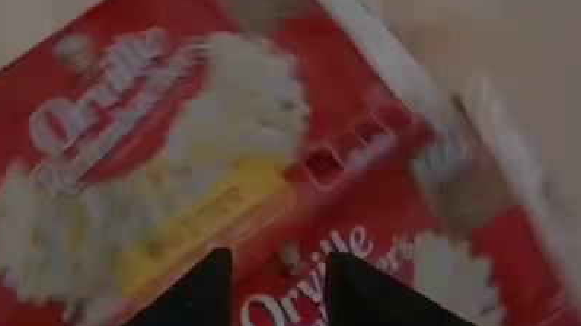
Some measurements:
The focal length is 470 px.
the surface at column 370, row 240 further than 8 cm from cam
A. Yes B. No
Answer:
A
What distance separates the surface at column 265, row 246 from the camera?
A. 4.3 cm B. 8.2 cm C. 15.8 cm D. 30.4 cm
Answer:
C
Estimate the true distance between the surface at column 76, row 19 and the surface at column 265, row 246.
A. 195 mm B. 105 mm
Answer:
B
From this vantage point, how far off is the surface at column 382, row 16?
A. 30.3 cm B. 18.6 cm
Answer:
B
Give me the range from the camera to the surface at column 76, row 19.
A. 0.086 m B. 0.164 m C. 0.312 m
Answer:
B
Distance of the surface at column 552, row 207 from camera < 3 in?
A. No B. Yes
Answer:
A
